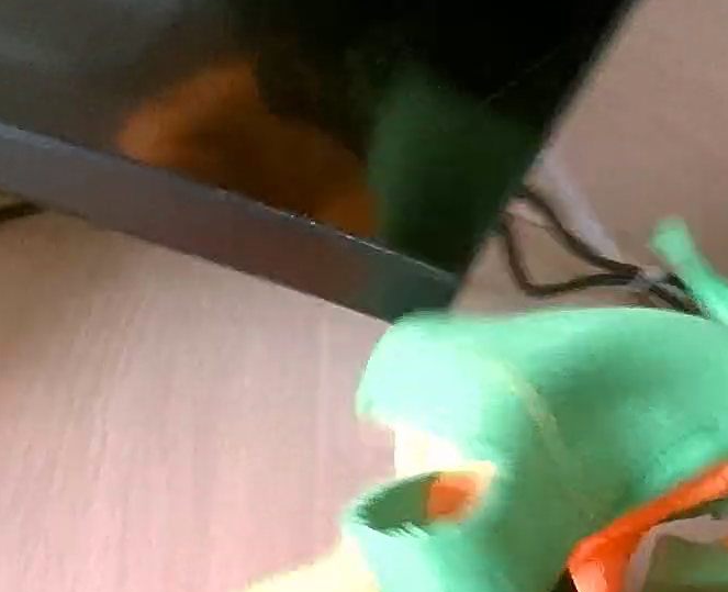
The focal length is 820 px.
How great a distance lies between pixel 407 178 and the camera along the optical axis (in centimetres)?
18.9

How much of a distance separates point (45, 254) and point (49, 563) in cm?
11.2

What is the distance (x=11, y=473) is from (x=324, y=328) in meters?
0.126

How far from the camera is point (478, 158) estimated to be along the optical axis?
0.186 m

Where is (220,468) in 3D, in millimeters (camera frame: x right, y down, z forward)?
(-44, 50, 240)

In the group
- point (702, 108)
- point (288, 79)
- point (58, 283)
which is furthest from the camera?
point (702, 108)

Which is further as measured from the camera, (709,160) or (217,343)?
(709,160)

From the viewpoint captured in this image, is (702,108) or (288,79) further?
(702,108)

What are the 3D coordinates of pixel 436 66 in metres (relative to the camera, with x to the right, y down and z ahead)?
(0.015, -0.050, 0.174)

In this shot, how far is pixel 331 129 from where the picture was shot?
181 mm

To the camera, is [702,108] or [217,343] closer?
[217,343]

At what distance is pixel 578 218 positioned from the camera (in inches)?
16.86

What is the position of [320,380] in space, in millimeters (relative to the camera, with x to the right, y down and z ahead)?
(-15, 28, 280)

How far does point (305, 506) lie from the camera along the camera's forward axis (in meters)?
0.242

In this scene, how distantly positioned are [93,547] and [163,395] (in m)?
0.058

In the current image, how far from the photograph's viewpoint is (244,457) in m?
0.247

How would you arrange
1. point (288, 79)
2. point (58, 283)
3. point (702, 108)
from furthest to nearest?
point (702, 108) → point (58, 283) → point (288, 79)

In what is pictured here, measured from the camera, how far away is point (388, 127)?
0.181 metres

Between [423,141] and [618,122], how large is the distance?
25.4cm

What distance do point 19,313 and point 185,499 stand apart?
0.081 metres

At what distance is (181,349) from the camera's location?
0.869ft

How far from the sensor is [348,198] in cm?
19.1
